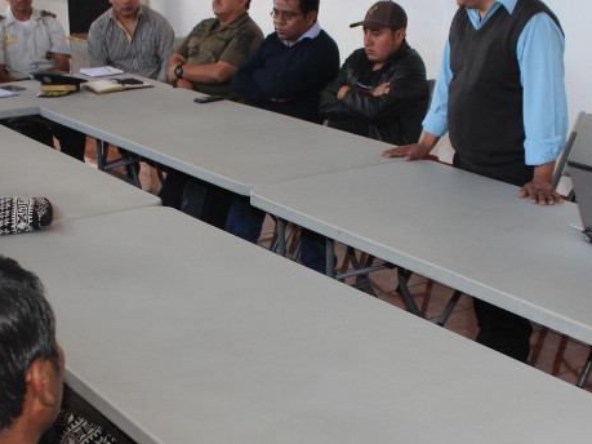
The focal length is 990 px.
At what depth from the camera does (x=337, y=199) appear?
2.92 meters

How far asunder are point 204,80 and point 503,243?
2933mm

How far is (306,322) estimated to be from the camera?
6.88 feet

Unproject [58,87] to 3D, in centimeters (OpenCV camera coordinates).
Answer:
(-110, -62, 462)

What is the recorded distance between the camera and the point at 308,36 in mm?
4630

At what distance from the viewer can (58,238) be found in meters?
2.65

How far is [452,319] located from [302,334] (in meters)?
2.19

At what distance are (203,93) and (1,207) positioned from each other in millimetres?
2654

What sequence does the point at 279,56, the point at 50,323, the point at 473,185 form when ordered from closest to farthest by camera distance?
the point at 50,323 < the point at 473,185 < the point at 279,56

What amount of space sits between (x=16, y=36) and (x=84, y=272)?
151 inches

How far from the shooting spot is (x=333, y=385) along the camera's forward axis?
1.81 metres

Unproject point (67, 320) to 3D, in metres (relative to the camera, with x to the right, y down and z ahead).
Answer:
(-0.49, 0.21, 2.10)

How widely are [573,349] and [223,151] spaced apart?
1625 millimetres

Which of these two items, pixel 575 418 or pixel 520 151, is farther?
pixel 520 151

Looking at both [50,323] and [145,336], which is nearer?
[50,323]

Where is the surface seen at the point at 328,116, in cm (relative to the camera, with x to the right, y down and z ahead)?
(14, -47, 449)

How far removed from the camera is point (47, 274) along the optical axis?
7.78 ft

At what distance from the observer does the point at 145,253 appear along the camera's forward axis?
2.52 m

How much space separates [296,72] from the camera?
4552mm

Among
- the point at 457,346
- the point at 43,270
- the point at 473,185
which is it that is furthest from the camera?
the point at 473,185

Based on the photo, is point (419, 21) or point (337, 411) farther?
point (419, 21)

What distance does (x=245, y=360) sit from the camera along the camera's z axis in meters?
1.91

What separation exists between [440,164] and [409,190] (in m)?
0.38
